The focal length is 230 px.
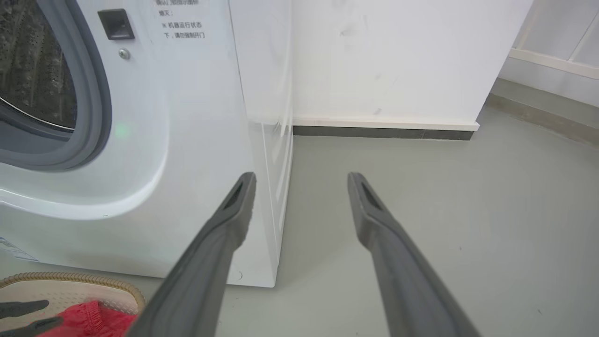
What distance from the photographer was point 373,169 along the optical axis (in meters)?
0.770

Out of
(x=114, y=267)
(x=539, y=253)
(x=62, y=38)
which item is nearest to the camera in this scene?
(x=62, y=38)

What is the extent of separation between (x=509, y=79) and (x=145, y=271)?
1757mm

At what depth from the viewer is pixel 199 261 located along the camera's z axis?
0.067 metres

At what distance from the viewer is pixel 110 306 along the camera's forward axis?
0.380 metres

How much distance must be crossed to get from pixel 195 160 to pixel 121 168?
0.413 feet

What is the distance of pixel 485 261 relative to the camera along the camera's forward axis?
1.700 feet

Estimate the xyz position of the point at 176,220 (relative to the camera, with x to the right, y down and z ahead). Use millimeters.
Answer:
(-171, 77, 321)

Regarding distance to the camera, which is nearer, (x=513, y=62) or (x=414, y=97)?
(x=414, y=97)

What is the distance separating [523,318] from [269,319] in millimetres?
504

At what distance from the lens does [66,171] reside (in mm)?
303

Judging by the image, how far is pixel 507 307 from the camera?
44.3 centimetres

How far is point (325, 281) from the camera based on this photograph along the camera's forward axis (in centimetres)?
49.6

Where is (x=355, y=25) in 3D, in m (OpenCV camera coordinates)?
(0.171, -0.414, 0.674)

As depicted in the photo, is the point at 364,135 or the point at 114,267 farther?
the point at 364,135

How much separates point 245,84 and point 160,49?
0.067m

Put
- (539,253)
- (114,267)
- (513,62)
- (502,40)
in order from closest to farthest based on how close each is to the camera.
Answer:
(114,267) → (539,253) → (502,40) → (513,62)

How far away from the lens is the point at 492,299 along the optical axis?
0.456 m

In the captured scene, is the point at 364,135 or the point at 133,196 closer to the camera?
the point at 133,196

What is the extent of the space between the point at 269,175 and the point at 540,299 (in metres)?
0.626

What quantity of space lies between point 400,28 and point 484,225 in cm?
59.8

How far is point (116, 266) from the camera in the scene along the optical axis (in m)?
0.447

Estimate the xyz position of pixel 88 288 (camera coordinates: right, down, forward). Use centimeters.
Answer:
(-34.3, 20.0, 35.9)
